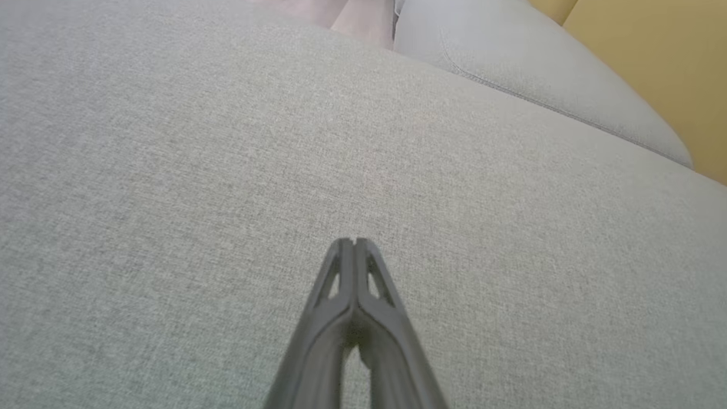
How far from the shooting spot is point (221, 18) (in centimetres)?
34.7

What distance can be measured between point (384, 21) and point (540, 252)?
6.679ft

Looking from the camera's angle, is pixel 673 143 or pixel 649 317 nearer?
pixel 649 317

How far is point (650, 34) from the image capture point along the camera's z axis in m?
1.03

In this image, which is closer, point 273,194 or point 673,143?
point 273,194

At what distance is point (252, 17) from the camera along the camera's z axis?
377 mm

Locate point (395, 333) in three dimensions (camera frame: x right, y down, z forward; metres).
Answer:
(0.006, 0.025, 0.073)

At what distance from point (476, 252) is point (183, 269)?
6.04 inches

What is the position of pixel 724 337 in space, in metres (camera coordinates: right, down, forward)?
(0.235, 0.086, 0.236)

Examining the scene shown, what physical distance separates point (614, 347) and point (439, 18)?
836 millimetres

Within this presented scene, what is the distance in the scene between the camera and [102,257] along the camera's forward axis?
0.15m

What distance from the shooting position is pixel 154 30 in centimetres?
29.1

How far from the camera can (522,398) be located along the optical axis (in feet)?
0.55

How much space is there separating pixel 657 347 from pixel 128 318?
0.896 ft

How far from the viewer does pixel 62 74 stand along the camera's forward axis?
0.22 metres

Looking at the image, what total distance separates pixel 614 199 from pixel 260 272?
0.960ft

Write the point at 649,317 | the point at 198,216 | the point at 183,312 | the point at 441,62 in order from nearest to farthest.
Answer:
the point at 183,312 < the point at 198,216 < the point at 649,317 < the point at 441,62

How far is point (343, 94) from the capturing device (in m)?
0.30

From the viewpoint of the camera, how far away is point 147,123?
20.6 cm

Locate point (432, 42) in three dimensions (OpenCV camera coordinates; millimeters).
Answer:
(138, -325, 765)

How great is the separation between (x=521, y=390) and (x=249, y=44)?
31.7 centimetres

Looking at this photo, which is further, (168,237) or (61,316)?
(168,237)

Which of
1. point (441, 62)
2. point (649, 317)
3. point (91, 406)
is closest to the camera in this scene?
point (91, 406)
